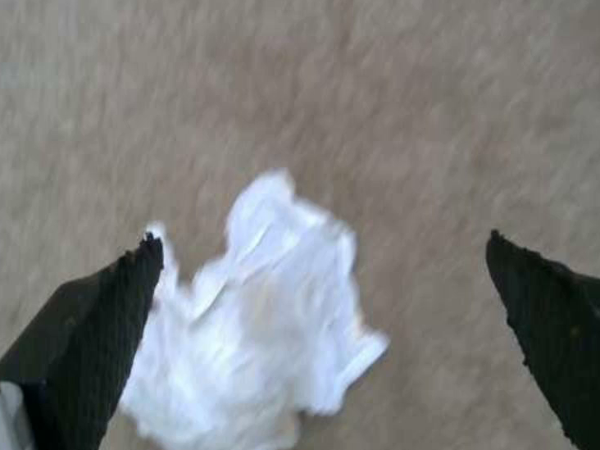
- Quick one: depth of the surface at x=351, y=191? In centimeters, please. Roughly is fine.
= 22
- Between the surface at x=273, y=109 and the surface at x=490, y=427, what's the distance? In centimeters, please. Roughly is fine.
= 16
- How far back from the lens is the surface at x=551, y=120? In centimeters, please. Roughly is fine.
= 24
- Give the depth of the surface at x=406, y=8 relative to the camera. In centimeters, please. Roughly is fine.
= 26
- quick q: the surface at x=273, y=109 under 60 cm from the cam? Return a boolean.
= True
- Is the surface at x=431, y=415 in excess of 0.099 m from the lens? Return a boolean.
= True
